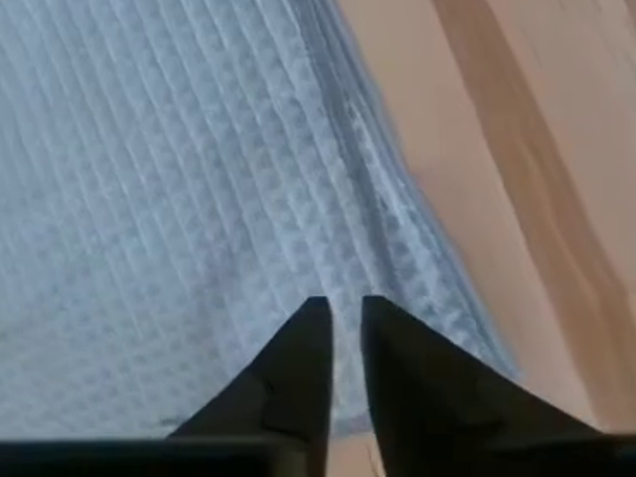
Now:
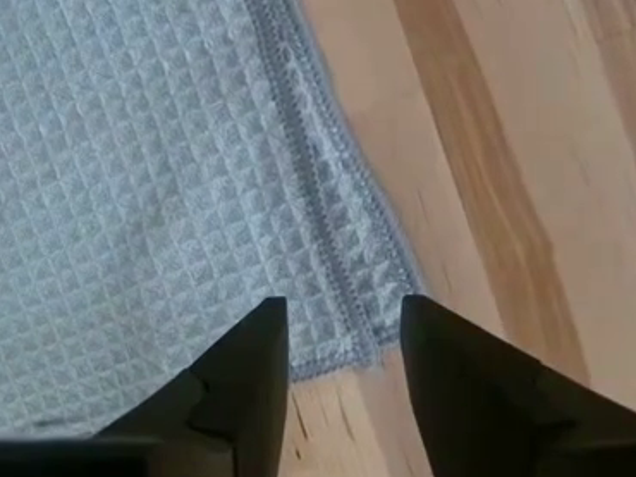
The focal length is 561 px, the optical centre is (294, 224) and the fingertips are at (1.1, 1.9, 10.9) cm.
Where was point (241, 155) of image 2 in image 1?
[311, 211]
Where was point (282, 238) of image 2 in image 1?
[353, 290]
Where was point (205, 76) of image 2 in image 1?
[276, 136]
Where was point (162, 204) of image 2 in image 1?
[237, 258]
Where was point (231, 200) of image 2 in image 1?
[302, 254]
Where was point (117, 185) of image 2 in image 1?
[194, 240]
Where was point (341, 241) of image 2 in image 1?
[410, 292]
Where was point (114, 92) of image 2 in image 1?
[191, 152]
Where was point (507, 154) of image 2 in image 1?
[577, 205]
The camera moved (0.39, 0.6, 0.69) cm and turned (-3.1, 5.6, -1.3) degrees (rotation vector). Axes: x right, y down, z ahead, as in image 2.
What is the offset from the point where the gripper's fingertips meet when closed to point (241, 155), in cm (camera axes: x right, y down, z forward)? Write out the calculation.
Match in image 1: (311, 211)
Lens distortion: small
Corrected for the turn = (311, 211) rotated by (3.1, -5.6, 1.3) degrees = (257, 180)
Parallax in y = 180 - 155 = 25 px
Pixels from centre = 180 - 224 = -44 px
Depth = (focal length * move down - pixels from centre * move ahead) / parallax = (561 * 0.6 - (-44) * 0.69) / 25 = (336.6 - (-30.36)) / 25 = 366.96 / 25 = 14.7 cm
Right of the camera = (x - centre x) * depth / focal length = (241 - 294) * 14.7 / 561 = -1.4 cm
Down from the camera = (y - centre y) * depth / focal length = (155 - 224) * 14.7 / 561 = -1.8 cm
Offset = (right, down, depth) - fingertips = (-1.4, -1.8, 14.7) - (1.1, 1.9, 10.9) = (-2.5, -3.7, 3.8) cm
Would the fingertips close on that exact spot? no
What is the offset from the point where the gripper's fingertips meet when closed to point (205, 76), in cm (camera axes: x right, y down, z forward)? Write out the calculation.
Match in image 1: (276, 136)
Lens distortion: small
Corrected for the turn = (276, 136) rotated by (3.1, -5.6, 1.3) degrees = (223, 103)
Parallax in y = 103 - 76 = 27 px
Pixels from centre = 103 - 224 = -121 px
Depth = (focal length * move down - pixels from centre * move ahead) / parallax = (561 * 0.6 - (-121) * 0.69) / 27 = (336.6 - (-83.49)) / 27 = 420.09 / 27 = 15.6 cm
Right of the camera = (x - centre x) * depth / focal length = (205 - 294) * 15.6 / 561 = -2.5 cm
Down from the camera = (y - centre y) * depth / focal length = (76 - 224) * 15.6 / 561 = -4.1 cm
Offset = (right, down, depth) - fingertips = (-2.5, -4.1, 15.6) - (1.1, 1.9, 10.9) = (-3.6, -6.0, 4.7) cm
Would the fingertips close on that exact spot? no
